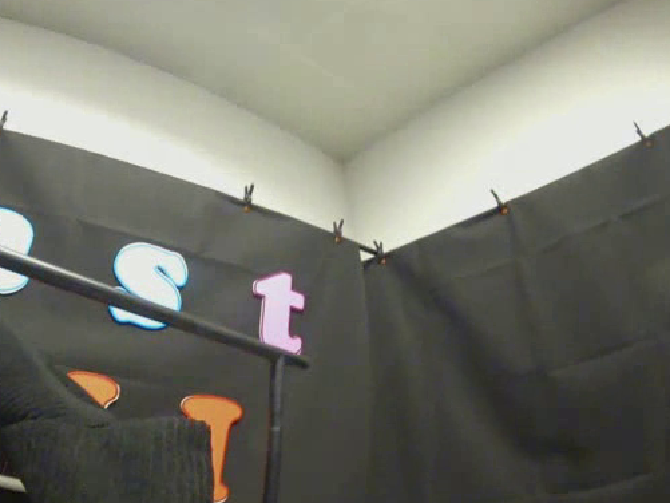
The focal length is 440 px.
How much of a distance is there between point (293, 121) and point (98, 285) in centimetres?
261.5

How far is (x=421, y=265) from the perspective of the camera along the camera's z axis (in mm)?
1592

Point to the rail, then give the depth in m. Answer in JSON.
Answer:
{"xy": [44, 270], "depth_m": 0.295}

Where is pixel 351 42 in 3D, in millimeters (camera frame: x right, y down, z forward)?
(224, -1358, 2267)

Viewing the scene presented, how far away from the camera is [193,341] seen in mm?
1046

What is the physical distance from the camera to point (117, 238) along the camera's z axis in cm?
102.4

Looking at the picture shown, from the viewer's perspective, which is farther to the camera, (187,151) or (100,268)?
(187,151)

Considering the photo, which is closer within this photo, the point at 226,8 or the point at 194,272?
the point at 194,272

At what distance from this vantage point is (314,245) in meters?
1.55

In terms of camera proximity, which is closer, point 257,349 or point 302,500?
point 257,349

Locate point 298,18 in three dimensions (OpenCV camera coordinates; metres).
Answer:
(-0.045, -1.467, 2.104)

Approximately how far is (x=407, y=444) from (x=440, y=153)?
5.957ft

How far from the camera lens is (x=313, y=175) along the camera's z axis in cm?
273.7

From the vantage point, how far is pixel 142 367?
920 millimetres

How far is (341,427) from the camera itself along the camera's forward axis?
1242 millimetres

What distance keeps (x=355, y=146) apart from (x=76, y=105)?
73.81 inches

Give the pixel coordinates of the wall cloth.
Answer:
(565, 397)

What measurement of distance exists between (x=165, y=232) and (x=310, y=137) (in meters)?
1.95

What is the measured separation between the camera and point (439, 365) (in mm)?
1339
